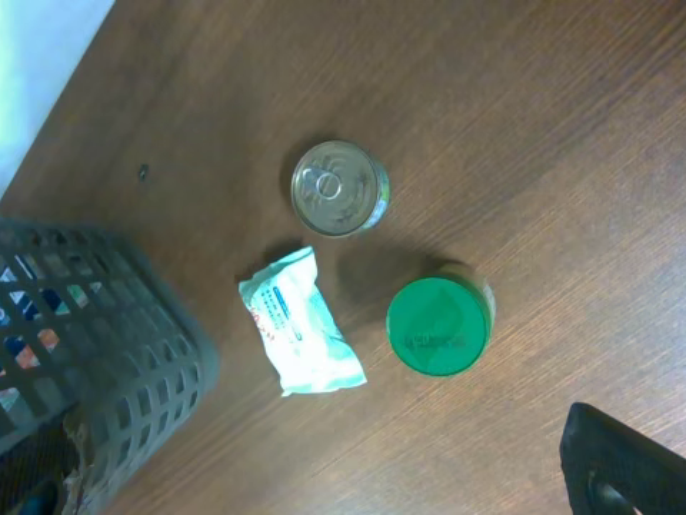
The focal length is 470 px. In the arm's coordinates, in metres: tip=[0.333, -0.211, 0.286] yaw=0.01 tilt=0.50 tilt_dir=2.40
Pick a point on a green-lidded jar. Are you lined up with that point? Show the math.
Green-lidded jar: pixel (440, 316)
Where the gripper would land: (458, 282)
Error right in the picture ≈ -0.010 m
Error up in the picture ≈ -0.022 m
Picture right, in the arm's axes = (cos(yaw), sin(yaw)) = (cos(0.01), sin(0.01)) = (1.000, 0.010)
Picture up, in the arm's axes = (-sin(yaw), cos(yaw)) = (-0.010, 1.000)
Move = error right · picture right + error up · picture up = -0.010 · (1.000, 0.010) + (-0.022) · (-0.010, 1.000) = (-0.010, -0.022) m
Goal = tip + move = (0.333, -0.211) + (-0.010, -0.022) = (0.323, -0.233) m
Length of the move = √((-0.010)² + (-0.022)²) = 0.024 m
Lined up (within 0.02 m)? 0.024 ≥ 0.02, so no
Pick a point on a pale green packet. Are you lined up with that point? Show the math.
Pale green packet: pixel (310, 352)
Where the gripper would land: (458, 282)
Error right in the picture ≈ -0.121 m
Error up in the picture ≈ -0.071 m
Picture right, in the arm's axes = (cos(yaw), sin(yaw)) = (cos(0.01), sin(0.01)) = (1.000, 0.010)
Picture up, in the arm's axes = (-sin(yaw), cos(yaw)) = (-0.010, 1.000)
Move = error right · picture right + error up · picture up = -0.121 · (1.000, 0.010) + (-0.071) · (-0.010, 1.000) = (-0.120, -0.072) m
Goal = tip + move = (0.333, -0.211) + (-0.120, -0.072) = (0.213, -0.283) m
Length of the move = √((-0.120)² + (-0.072)²) = 0.140 m
Lined up (within 0.02 m)? 0.140 ≥ 0.02, so no
